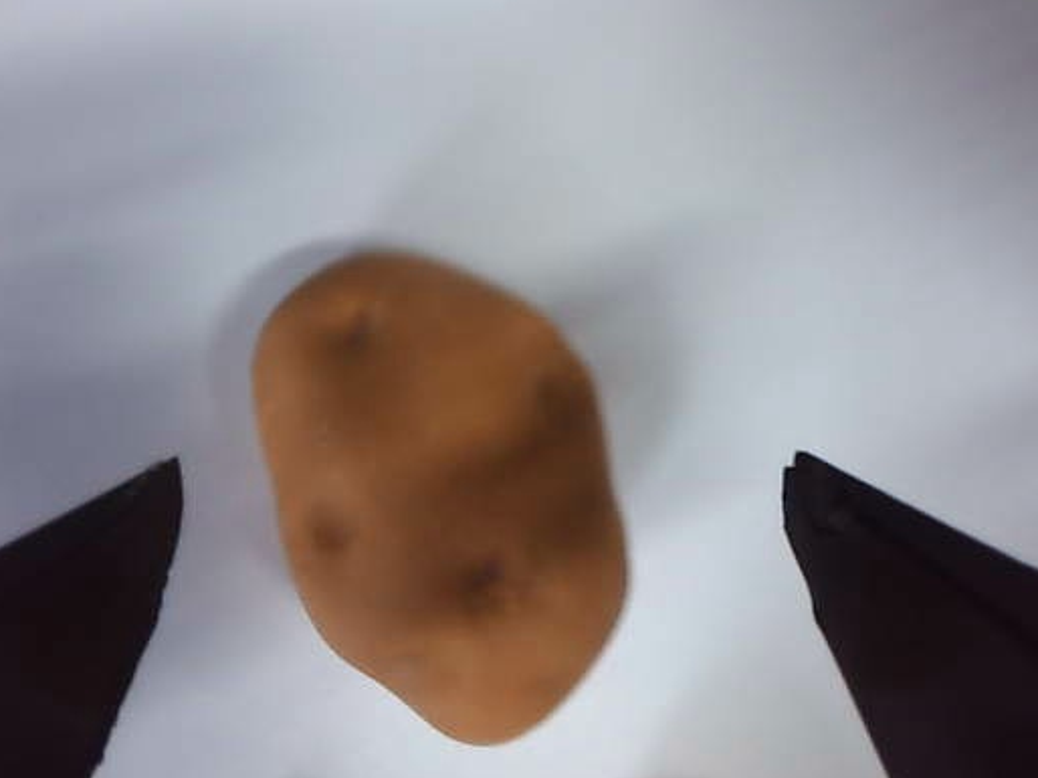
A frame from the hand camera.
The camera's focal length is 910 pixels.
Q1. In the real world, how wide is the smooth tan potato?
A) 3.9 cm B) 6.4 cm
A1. B) 6.4 cm

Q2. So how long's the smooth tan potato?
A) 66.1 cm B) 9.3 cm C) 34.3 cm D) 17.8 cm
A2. B) 9.3 cm

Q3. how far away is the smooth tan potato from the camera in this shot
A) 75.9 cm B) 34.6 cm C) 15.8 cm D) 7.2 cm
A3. C) 15.8 cm

